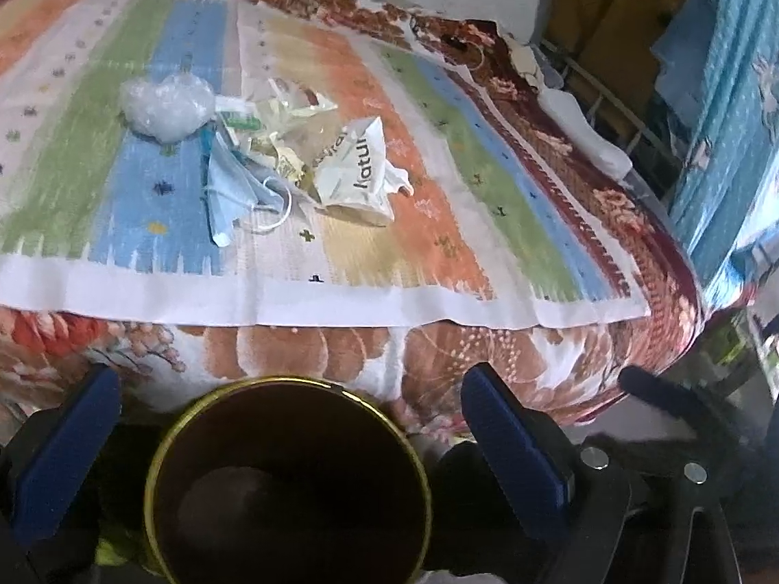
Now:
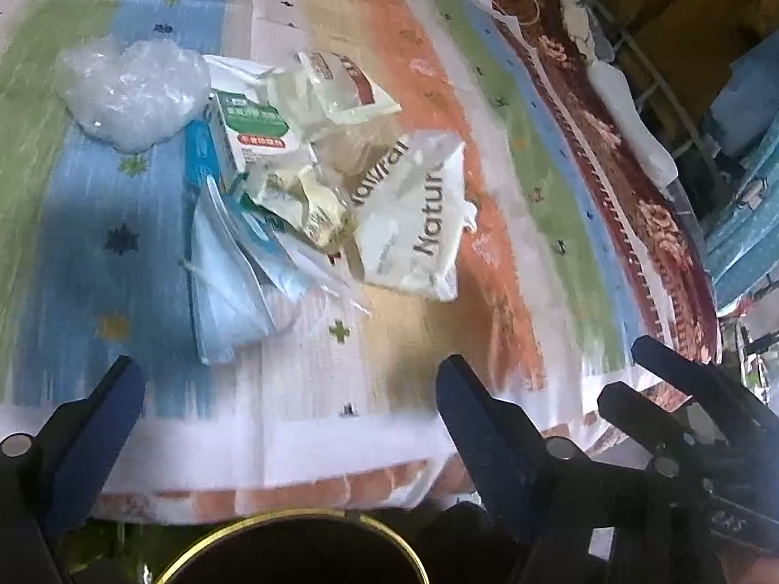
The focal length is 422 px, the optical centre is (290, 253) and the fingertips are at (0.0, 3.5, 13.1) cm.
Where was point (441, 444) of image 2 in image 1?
[398, 317]
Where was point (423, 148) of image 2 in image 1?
[355, 128]
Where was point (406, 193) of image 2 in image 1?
[347, 156]
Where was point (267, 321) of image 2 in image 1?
[257, 223]
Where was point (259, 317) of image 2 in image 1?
[252, 218]
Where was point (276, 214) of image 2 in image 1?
[259, 164]
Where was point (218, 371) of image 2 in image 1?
[225, 250]
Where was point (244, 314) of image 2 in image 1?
[240, 205]
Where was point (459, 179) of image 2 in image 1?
[380, 142]
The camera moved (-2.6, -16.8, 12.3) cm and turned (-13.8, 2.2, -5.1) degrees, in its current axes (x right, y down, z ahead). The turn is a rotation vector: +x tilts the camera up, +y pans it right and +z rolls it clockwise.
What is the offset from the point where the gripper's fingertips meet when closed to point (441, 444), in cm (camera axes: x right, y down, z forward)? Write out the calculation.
In image 1: (398, 317)
Lens distortion: too large to triangulate
Depth ≈ 27.6 cm
Right of the camera ≈ 11.2 cm
Down from the camera ≈ 14.2 cm
From the fingertips = (right, down, depth) − fingertips = (11.2, 14.2, 27.6) − (0.0, 3.5, 13.1) = (11.2, 10.7, 14.5) cm
Is that point where the fingertips would close? no
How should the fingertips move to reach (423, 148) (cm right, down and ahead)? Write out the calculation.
In image 1: (355, 128)
Lens distortion: small
Without the rotation = (355, 128) rotated by (13.8, -2.2, 5.1) degrees = (361, 14)
Shift in y = 14 − 148 = -134 px
Pixels from centre = 14 − 253 = -239 px
Depth = (focal length × move down − pixels from centre × move ahead) ÷ shift = (422 × (-16.8) − (-239) × 12.3) ÷ (-134) = (-7089.6 − (-2939.7)) ÷ (-134) = -4149.9 ÷ (-134) = 31.0 cm
Right of the camera ≈ 10.3 cm
Down from the camera ≈ -8.2 cm
From the fingertips = (right, down, depth) − fingertips = (10.3, -8.2, 31.0) − (0.0, 3.5, 13.1) = (10.3, -11.7, 17.9) cm
Is that point where the fingertips would close? no
